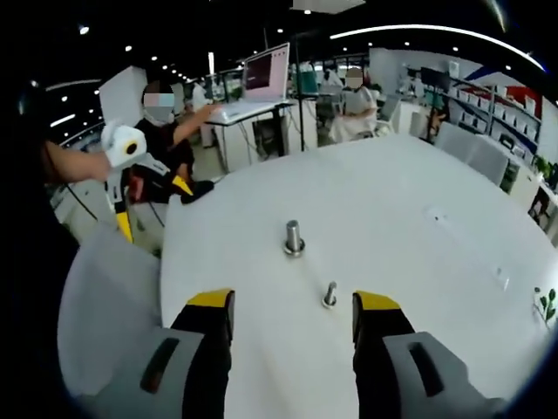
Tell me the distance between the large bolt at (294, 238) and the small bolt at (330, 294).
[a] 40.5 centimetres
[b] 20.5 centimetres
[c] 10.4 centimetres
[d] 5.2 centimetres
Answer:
c
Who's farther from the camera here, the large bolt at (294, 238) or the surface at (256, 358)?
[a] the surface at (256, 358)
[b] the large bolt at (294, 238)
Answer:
b
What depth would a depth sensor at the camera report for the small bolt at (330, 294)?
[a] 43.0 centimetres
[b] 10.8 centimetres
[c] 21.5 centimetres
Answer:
c
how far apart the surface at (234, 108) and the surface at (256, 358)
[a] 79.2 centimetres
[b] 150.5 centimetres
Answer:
a
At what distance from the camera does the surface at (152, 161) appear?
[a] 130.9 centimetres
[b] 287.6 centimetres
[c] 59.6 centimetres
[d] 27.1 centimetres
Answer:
d
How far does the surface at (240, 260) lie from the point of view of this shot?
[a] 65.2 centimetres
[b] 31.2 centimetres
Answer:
b
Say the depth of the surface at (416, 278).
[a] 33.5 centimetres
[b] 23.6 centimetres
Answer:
b
